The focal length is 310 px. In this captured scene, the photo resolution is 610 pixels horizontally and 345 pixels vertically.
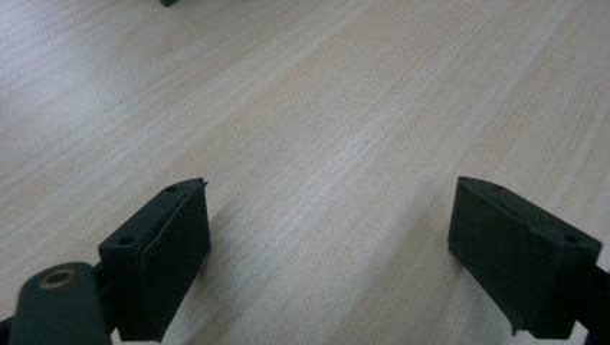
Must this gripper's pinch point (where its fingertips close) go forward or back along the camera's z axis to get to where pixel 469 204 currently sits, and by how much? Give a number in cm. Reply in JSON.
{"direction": "back", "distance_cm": 3.1}

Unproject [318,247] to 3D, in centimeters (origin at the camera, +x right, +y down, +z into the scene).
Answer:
(0.4, 2.5, 10.3)

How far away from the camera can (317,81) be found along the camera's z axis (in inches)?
5.51

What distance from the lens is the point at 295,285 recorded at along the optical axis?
97 millimetres

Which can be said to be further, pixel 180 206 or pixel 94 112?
pixel 94 112

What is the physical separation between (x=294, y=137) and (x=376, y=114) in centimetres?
3.6

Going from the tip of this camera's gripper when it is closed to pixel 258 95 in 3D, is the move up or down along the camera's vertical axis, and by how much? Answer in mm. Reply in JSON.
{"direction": "up", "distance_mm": 41}

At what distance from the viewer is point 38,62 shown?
144 mm

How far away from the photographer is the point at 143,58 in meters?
0.146

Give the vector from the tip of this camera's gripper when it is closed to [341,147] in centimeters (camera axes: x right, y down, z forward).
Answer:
(0.5, -1.7, 0.9)

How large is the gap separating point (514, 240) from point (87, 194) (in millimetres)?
132

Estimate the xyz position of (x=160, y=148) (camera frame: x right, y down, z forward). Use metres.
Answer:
(-0.056, -0.009, 0.121)

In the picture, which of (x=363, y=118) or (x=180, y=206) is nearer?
(x=180, y=206)

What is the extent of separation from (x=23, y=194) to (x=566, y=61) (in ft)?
0.772

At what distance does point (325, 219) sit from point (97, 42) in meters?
0.142

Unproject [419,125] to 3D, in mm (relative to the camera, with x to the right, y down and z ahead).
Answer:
(47, -19, 128)

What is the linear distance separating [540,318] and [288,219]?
0.233 ft

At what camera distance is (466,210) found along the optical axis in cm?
8.4

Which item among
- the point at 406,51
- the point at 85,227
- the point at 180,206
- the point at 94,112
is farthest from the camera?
the point at 406,51

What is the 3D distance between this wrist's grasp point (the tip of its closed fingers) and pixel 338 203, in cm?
0.5

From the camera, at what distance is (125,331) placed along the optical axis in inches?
2.40

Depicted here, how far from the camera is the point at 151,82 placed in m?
0.138

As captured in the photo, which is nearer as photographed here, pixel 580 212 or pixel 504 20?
pixel 580 212

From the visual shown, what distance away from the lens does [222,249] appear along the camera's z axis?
102mm

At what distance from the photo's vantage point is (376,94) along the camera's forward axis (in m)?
0.136

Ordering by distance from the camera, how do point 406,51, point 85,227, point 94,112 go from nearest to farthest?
1. point 85,227
2. point 94,112
3. point 406,51

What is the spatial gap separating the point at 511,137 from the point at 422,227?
0.191ft
